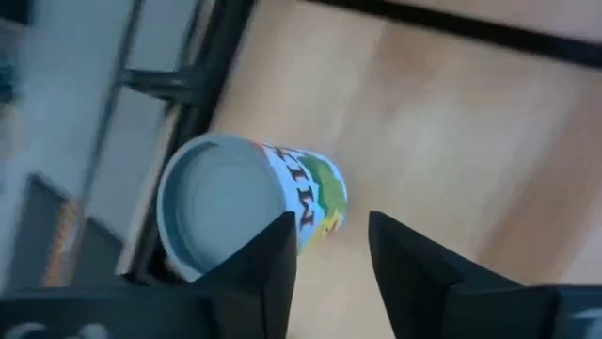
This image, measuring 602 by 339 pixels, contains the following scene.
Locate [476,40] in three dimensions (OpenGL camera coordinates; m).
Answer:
(0.093, 0.071, -0.163)

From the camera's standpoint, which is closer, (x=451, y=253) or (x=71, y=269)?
(x=451, y=253)

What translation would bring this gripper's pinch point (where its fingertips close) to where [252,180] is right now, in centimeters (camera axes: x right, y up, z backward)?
(-3.2, 1.6, -1.8)

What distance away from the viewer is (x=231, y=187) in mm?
133

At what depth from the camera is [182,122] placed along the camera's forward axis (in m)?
0.23

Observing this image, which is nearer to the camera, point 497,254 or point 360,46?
point 497,254

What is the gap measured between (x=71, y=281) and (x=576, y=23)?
428 millimetres

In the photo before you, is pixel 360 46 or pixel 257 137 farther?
pixel 257 137

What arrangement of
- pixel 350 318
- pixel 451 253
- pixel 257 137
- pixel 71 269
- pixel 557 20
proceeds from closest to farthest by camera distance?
1. pixel 451 253
2. pixel 557 20
3. pixel 350 318
4. pixel 257 137
5. pixel 71 269

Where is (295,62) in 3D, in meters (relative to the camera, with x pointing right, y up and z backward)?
(-0.005, 0.074, -0.204)

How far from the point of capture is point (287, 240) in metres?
0.08

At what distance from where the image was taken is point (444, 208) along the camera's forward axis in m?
0.17

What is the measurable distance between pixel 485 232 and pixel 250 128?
160mm

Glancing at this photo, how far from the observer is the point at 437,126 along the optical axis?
6.73 inches

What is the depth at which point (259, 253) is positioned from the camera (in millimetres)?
73

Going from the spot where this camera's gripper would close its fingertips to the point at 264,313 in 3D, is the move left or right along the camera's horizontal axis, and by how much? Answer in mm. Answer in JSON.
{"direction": "left", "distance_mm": 18}

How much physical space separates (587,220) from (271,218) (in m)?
0.15

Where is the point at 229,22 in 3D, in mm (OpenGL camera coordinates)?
(-51, 104, -210)

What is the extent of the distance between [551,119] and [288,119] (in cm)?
14.6

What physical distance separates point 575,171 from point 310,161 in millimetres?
130

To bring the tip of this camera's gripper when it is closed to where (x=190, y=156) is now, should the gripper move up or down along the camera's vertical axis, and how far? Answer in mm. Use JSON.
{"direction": "up", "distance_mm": 26}

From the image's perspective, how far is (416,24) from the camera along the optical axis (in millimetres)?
175

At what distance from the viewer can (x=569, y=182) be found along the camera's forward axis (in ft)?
0.49

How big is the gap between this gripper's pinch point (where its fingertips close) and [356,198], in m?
0.08

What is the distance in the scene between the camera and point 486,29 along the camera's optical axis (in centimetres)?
16.1

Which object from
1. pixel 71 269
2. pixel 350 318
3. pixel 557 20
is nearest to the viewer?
pixel 557 20

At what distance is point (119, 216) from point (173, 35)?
0.16m
